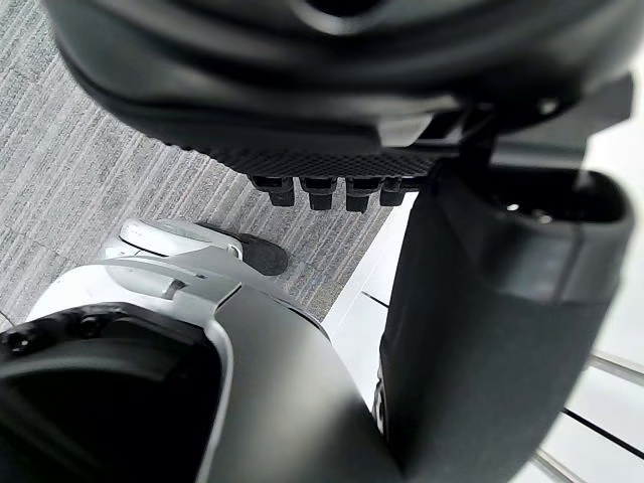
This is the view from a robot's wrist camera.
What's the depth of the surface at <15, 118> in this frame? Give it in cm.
Estimated at 50.2 cm.

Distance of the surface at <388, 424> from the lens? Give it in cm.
Looks like 7.7 cm.

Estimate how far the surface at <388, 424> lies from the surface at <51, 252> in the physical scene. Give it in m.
Close to 0.701 m.

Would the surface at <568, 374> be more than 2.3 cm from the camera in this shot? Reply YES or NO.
YES

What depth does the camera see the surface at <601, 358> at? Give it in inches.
Close to 7.7 in.

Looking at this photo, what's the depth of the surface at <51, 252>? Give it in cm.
Roughly 53.9 cm from the viewpoint.

